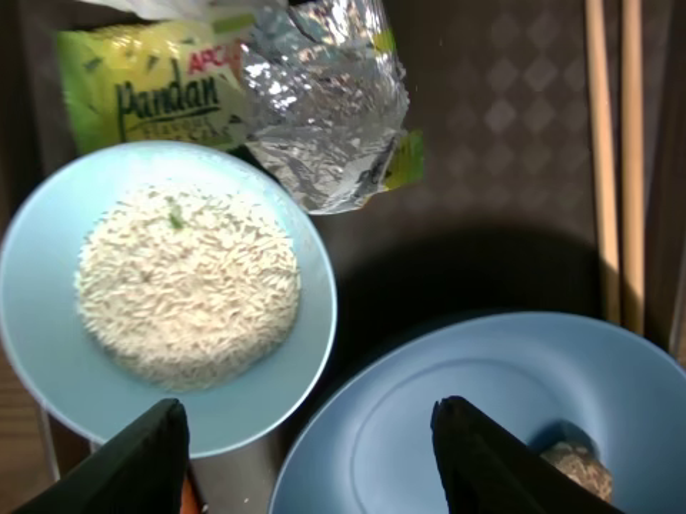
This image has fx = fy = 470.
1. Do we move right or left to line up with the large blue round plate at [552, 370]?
Right.
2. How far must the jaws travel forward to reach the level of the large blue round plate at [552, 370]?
105mm.
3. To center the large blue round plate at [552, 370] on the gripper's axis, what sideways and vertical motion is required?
Right by 116mm; down by 74mm.
